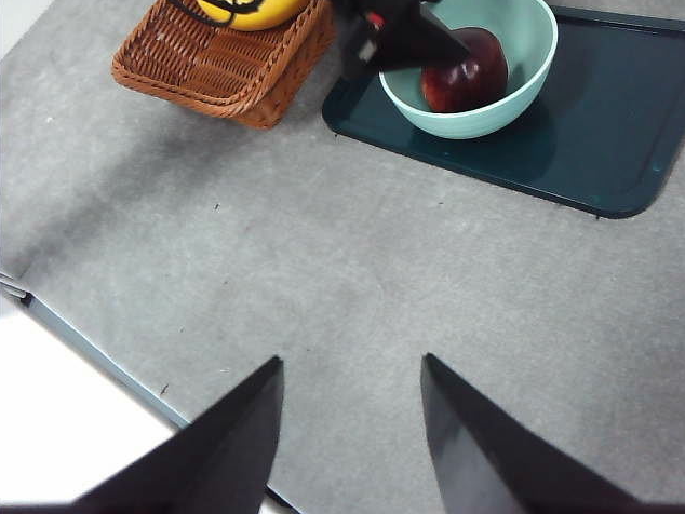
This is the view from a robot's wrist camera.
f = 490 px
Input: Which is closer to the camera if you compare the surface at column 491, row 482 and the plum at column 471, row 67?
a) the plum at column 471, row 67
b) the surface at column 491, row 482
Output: b
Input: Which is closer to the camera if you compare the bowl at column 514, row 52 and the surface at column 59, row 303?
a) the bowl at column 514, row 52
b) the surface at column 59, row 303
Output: a
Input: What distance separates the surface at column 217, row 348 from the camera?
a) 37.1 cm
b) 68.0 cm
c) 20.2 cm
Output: a
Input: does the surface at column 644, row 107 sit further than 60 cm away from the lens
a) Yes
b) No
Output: b
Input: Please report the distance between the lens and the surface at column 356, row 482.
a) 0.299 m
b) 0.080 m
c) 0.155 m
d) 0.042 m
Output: a
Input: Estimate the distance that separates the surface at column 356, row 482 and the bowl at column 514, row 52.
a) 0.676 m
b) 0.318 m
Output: b
